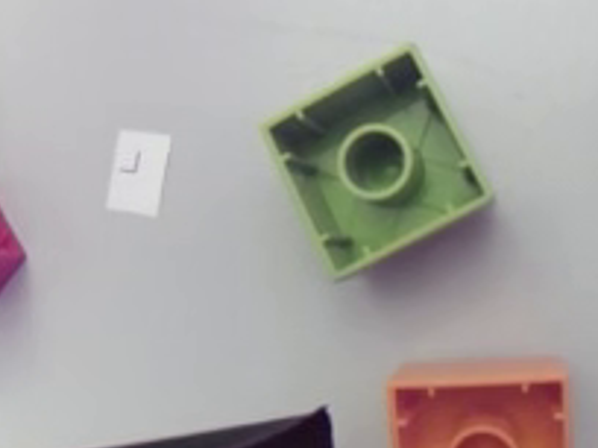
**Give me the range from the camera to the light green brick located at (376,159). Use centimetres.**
12.1 cm

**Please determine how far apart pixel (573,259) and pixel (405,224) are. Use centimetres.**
3.5 cm

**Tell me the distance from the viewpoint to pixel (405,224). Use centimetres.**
12.3 cm

